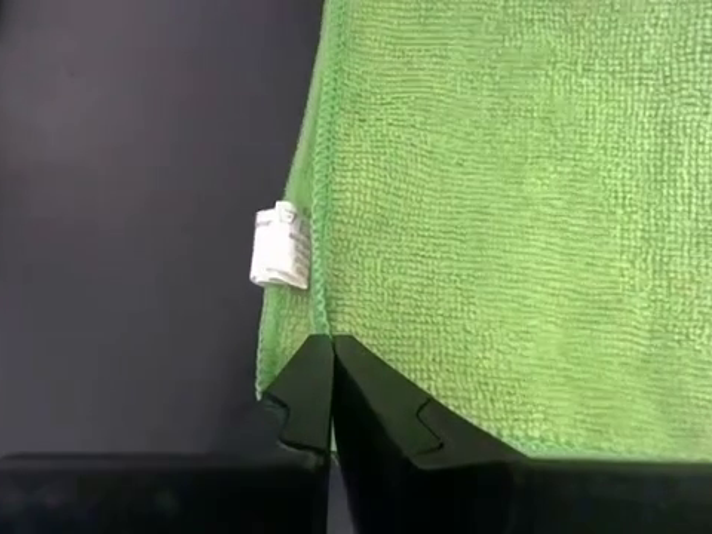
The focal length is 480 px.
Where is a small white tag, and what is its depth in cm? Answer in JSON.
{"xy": [282, 235], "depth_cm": 11.6}
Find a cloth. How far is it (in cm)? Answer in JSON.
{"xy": [527, 172], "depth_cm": 12.0}
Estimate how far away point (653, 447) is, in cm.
10.7
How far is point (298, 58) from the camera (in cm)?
16.1
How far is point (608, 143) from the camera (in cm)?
11.8
